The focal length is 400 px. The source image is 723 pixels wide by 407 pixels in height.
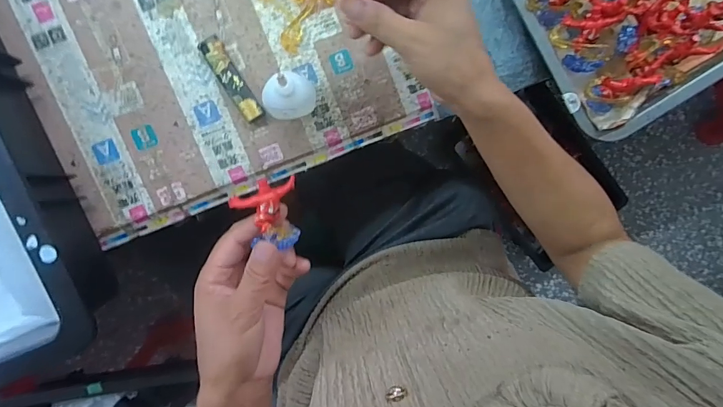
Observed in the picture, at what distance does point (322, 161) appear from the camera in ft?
1.28

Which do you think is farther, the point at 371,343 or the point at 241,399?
the point at 371,343

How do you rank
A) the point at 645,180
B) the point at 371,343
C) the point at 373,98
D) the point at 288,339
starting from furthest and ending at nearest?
the point at 645,180
the point at 288,339
the point at 373,98
the point at 371,343

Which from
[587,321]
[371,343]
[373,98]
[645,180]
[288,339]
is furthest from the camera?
[645,180]

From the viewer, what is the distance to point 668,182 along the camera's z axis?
1.17m

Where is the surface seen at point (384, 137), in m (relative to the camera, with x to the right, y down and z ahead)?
(0.023, -0.065, 0.394)

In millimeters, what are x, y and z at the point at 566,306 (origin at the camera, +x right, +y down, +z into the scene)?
(155, 77, 297)

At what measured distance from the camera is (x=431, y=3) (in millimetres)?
283

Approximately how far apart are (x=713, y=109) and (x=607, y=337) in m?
1.25

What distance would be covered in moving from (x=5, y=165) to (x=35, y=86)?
120 millimetres

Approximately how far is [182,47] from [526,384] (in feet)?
1.24

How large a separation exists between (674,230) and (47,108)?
4.819 feet

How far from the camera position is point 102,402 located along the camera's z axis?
63.0 cm

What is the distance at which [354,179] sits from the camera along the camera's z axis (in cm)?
54.4

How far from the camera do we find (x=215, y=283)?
30.0cm

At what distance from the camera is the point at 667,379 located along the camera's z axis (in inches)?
8.59

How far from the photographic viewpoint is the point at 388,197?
1.718 ft

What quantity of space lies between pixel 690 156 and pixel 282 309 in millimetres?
1340

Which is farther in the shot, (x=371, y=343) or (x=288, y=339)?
(x=288, y=339)

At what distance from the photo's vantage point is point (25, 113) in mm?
343

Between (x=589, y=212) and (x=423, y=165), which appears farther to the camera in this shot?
(x=423, y=165)

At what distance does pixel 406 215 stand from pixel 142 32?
0.34 m

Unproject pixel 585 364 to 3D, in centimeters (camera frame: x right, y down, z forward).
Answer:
(13.5, 9.7, 23.8)
